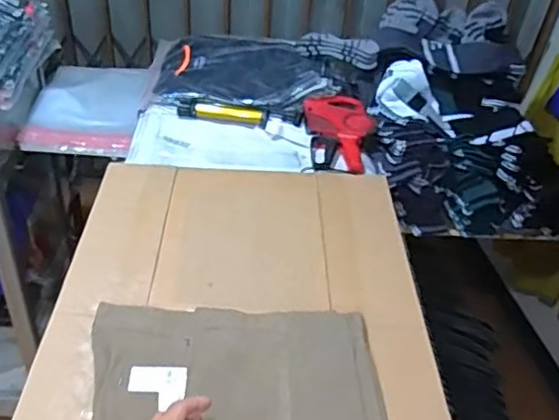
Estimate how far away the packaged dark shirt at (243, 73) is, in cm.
131.4
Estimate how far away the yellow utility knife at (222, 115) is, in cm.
121.9
